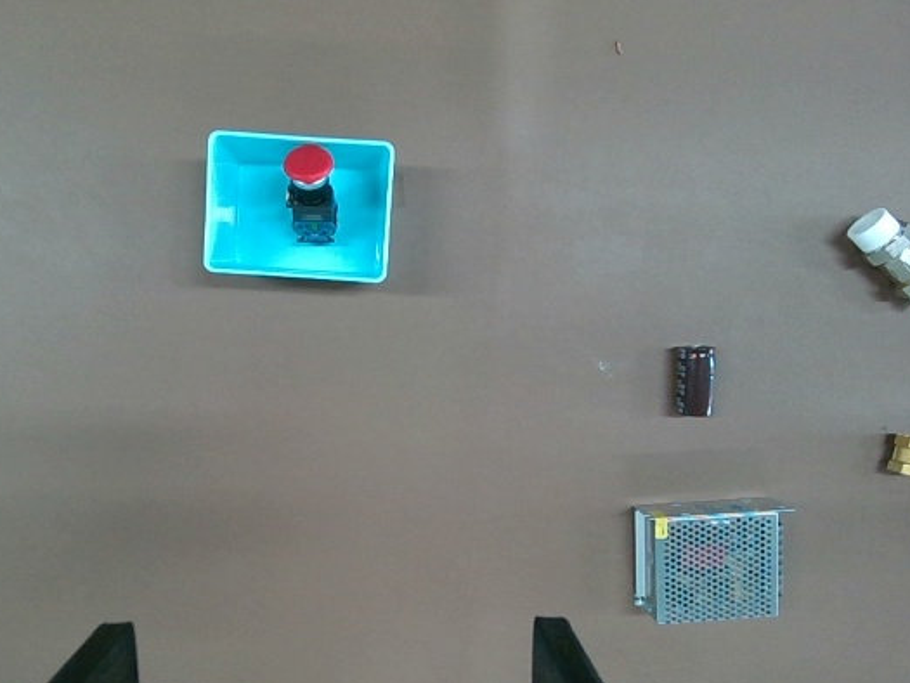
In a straight line, how far is the red button from the fingertips? 16.2 inches
